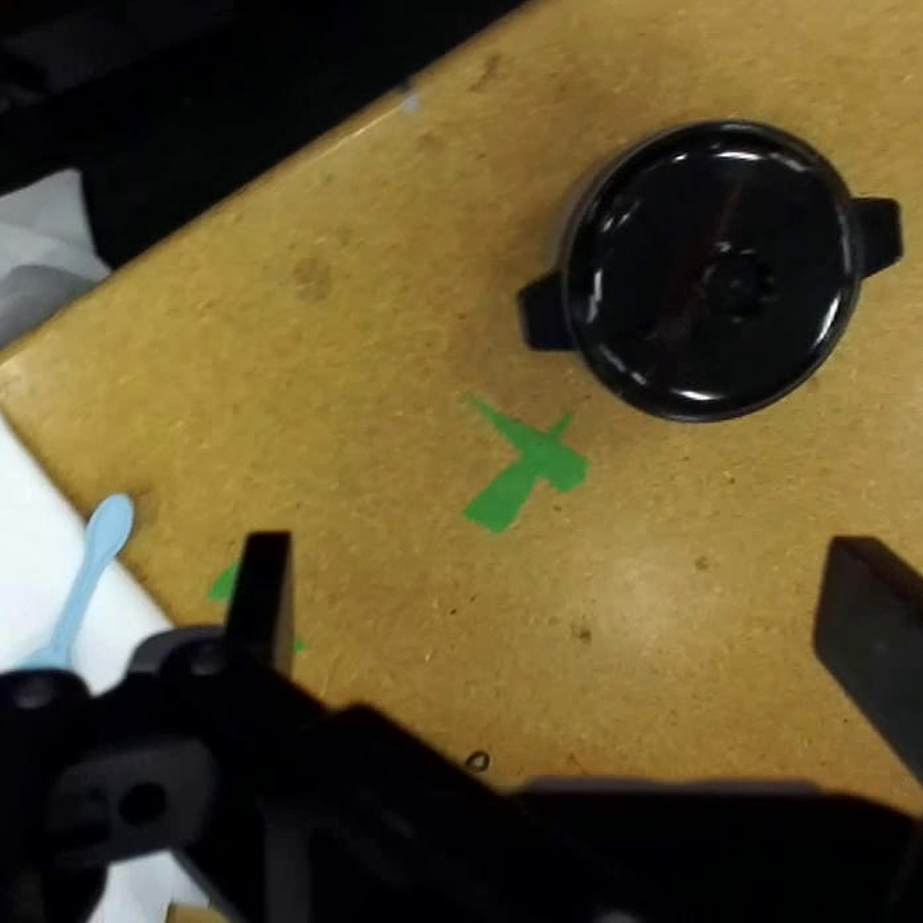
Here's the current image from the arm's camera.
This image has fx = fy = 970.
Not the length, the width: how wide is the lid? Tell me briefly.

4.7 inches or so.

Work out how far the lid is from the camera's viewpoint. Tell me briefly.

It's 15.4 inches away.

